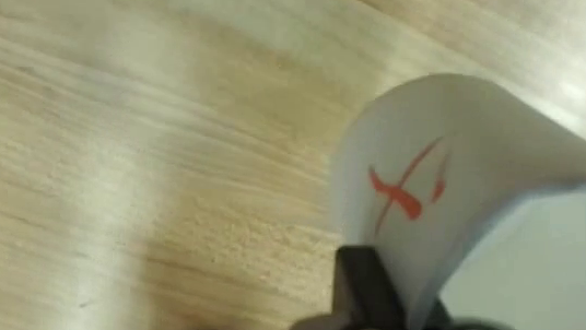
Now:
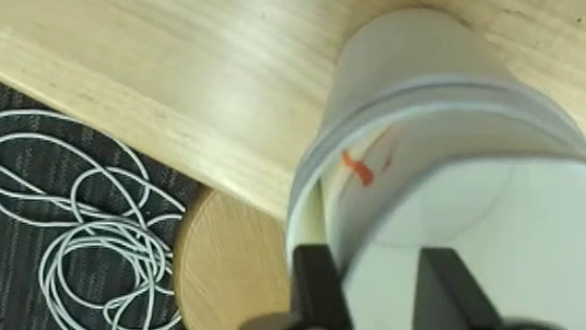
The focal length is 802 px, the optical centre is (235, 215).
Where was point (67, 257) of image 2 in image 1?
out of view
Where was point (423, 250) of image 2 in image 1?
moved
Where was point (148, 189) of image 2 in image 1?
hidden
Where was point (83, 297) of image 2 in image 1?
out of view
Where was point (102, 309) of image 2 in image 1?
out of view
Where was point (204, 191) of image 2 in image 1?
out of view
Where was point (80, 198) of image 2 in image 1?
out of view
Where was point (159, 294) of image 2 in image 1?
out of view
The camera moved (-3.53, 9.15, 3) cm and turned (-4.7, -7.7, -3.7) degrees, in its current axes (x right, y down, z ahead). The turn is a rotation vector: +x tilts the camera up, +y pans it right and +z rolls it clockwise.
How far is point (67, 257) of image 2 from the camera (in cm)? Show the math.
In image 1: out of view, so can't triangulate
Depth: about 153.2 cm
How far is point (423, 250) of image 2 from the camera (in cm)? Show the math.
In image 1: it moved, so can't triangulate
Depth: about 17.0 cm
